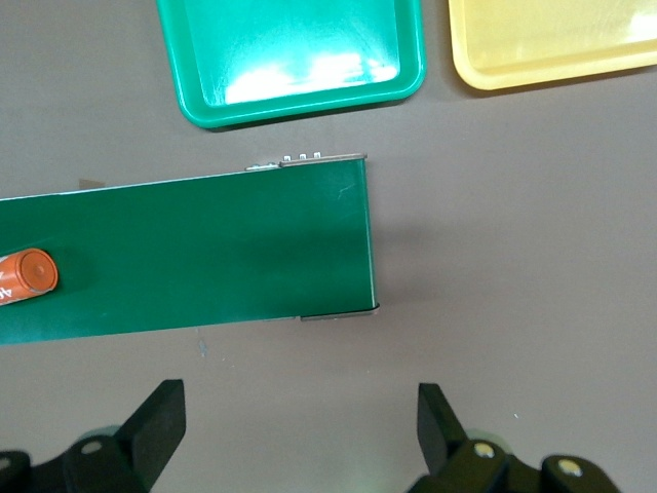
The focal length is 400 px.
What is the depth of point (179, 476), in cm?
54.2
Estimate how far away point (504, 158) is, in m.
0.436
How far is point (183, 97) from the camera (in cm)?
40.2
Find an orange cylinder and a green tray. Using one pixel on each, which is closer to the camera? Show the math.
Orange cylinder: at (28, 271), depth ≈ 36.8 cm
Green tray: at (249, 61), depth ≈ 41.5 cm
Comparison: 36.8 < 41.5
Closer: orange cylinder
